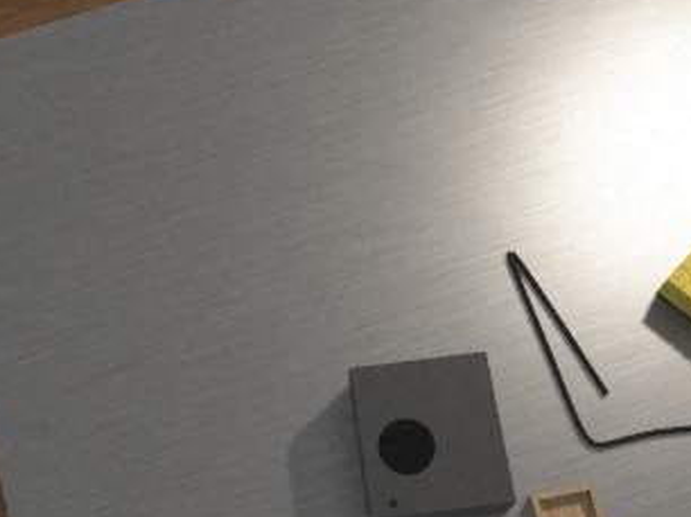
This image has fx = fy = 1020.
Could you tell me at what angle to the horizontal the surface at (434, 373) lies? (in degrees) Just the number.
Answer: 0
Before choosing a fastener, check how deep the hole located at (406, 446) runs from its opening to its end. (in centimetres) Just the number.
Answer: 4
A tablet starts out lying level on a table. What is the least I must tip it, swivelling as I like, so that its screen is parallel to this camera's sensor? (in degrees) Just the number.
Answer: 23
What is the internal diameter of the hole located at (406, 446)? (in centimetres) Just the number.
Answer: 4
